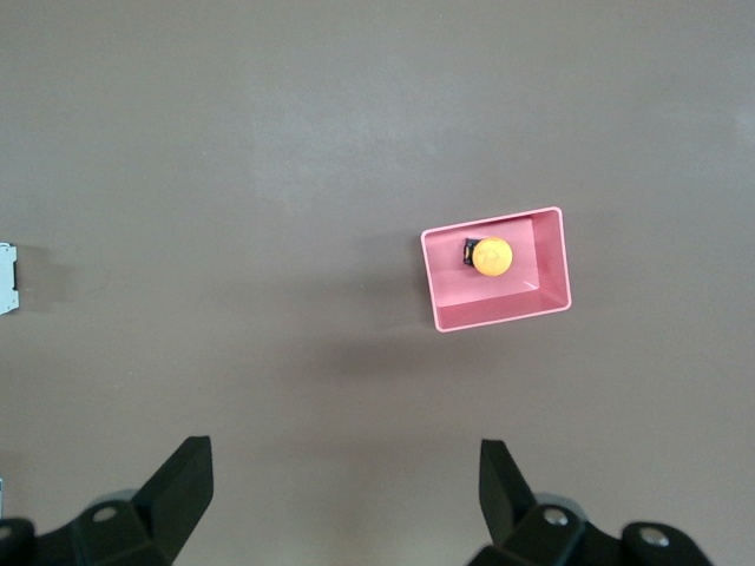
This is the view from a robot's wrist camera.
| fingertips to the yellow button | right: 5in, then up: 2in, then forward: 12in |
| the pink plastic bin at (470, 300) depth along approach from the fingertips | 15in |
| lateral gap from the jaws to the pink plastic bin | right: 5in |
